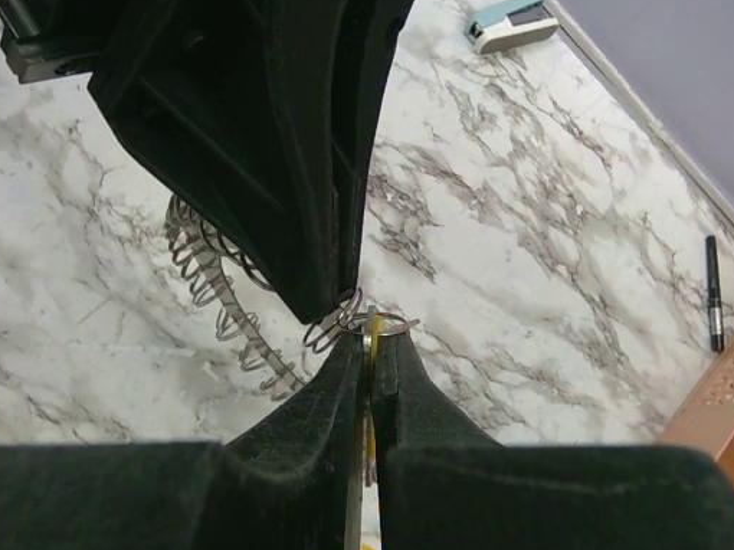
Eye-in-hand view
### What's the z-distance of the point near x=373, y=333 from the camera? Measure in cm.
13.8 centimetres

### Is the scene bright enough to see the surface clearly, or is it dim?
Bright enough, with fairly even light

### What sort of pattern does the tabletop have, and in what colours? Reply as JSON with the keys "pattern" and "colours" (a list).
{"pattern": "marble veining", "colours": ["white", "grey"]}

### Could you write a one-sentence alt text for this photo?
Black gripper parts and coiled wire loops above a marbled surface, with a stapler and a pen lying nearby.

